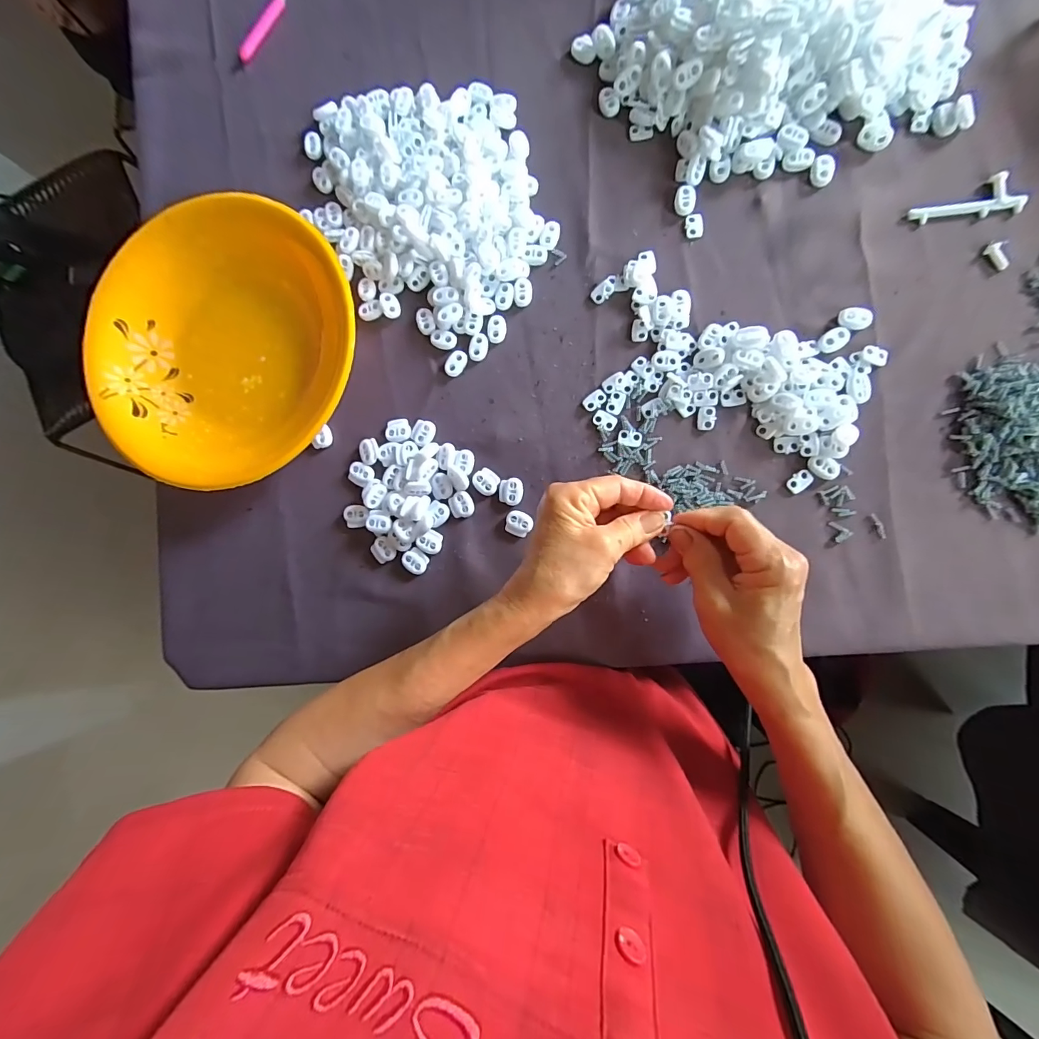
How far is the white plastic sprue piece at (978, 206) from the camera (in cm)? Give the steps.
Edge pixels: (906, 221), (1009, 178)
Real size ≈ 8.2 cm
Apparent size = sqrt((1009 - 906)^2 + (221 - 178)^2) = 112 px
Focal length ≈ 440 px
Distance from the camera = focal length * real size / apparent size = 440 * 8.2 / 112 = 32.2 cm
